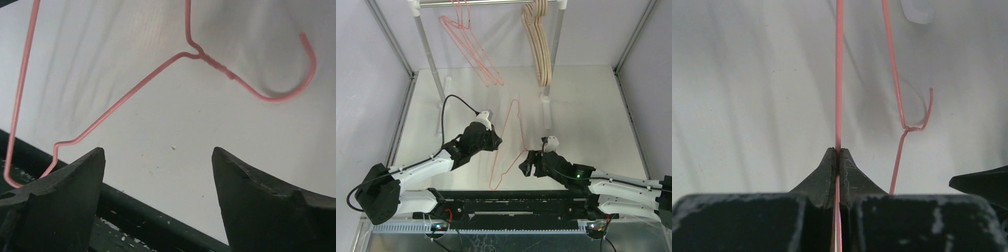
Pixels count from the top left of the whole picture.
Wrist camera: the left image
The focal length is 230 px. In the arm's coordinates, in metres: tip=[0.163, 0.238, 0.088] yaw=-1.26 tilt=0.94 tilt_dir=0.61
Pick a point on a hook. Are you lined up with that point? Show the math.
Hook: pixel (296, 93)
Spot straight below the gripper: (191, 142)
Gap right in the picture ≈ 0.093 m
Gap up in the picture ≈ 0.045 m
Picture right, in the arm's axes = (cos(yaw), sin(yaw)) = (cos(-1.26), sin(-1.26)) = (0.306, -0.952)
Picture up, in the arm's axes = (-sin(yaw), cos(yaw)) = (0.952, 0.306)
Move = gap right × picture right + gap up × picture up = 0.093 × (0.306, -0.952) + 0.045 × (0.952, 0.306) = (0.071, -0.075) m
New position = tip + move = (0.163, 0.238) + (0.071, -0.075) = (0.234, 0.163) m
Length of the move = √(0.071² + (-0.075)²) = 0.103 m
Lined up (within 0.02 m)? 0.103 ≥ 0.02, so no
